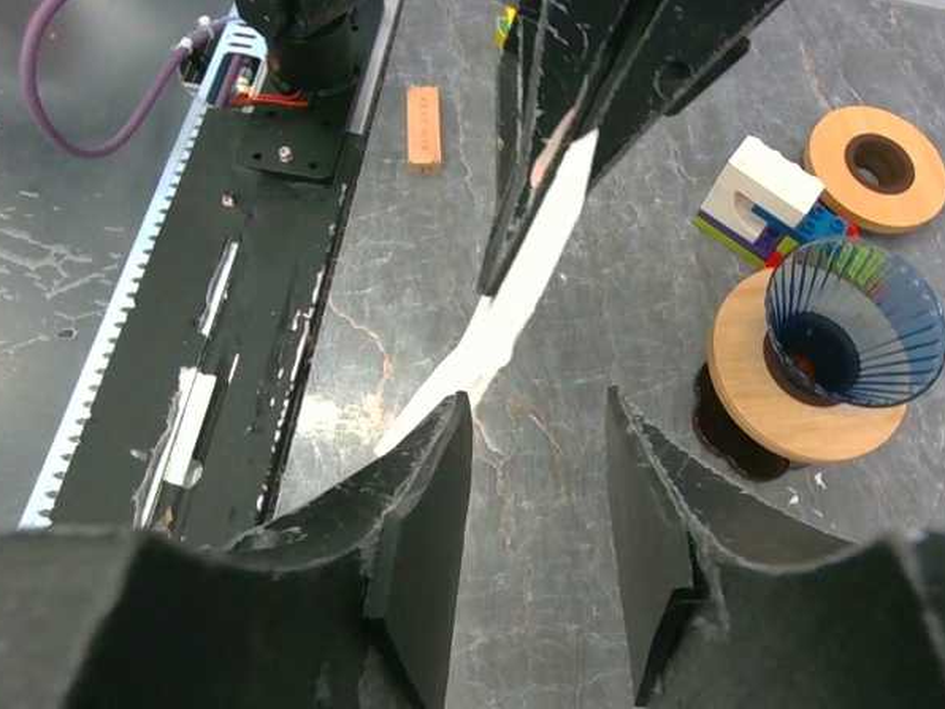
Input: The small wooden cube at <424, 102> — left of the gripper or not?
Output: Yes
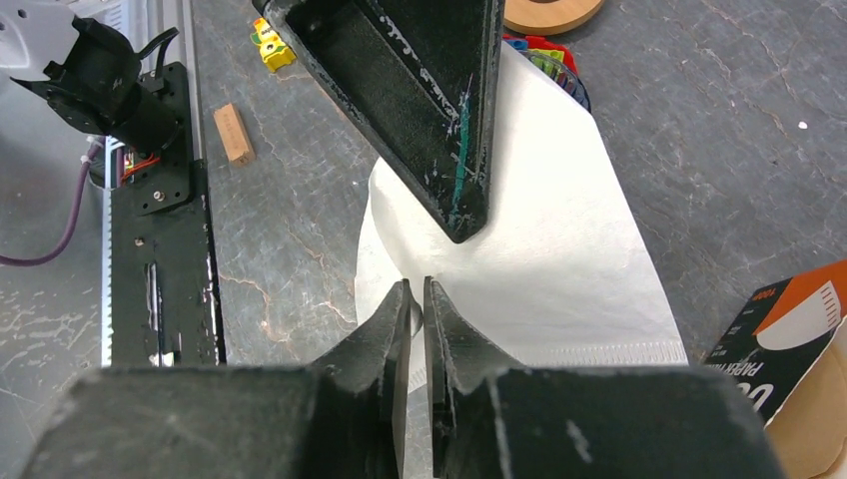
Input: The brown paper coffee filter at <807, 429> — left of the gripper or not?
Output: No
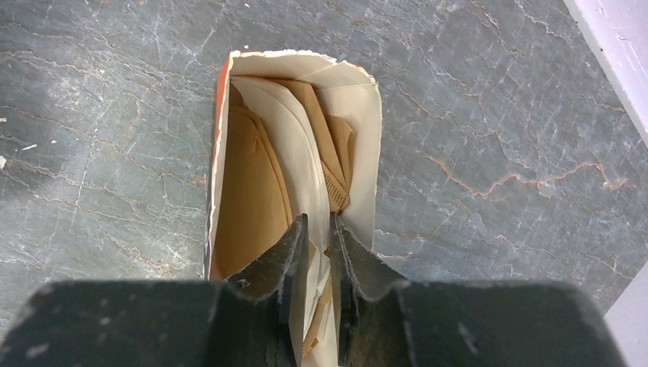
Input: The brown paper coffee filter at <255, 217> — left of the gripper or not?
Output: Yes
